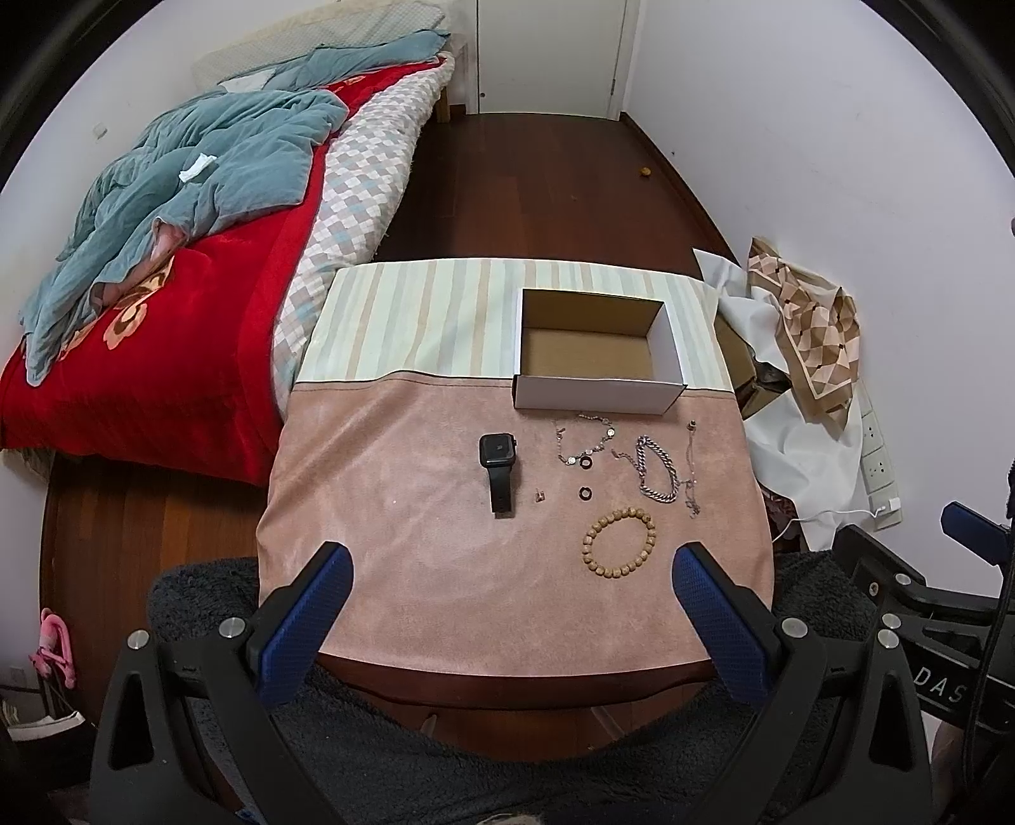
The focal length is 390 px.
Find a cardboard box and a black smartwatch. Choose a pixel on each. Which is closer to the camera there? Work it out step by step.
Cardboard box: pixel (597, 353), depth ≈ 47.1 cm
Black smartwatch: pixel (495, 448), depth ≈ 36.9 cm
Comparison: 36.9 < 47.1
Closer to the camera: black smartwatch
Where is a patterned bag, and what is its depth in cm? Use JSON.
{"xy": [819, 330], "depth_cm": 67.4}
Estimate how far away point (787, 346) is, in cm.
78.2
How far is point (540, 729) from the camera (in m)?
0.644
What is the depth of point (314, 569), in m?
0.091
